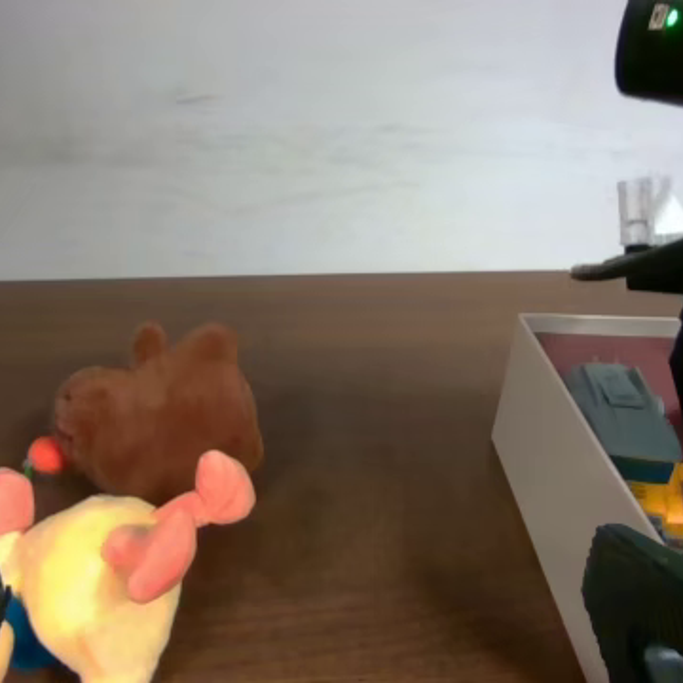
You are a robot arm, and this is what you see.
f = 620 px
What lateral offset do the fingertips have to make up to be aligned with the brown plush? 7.7 cm to the left
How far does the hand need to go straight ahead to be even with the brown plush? 20.3 cm
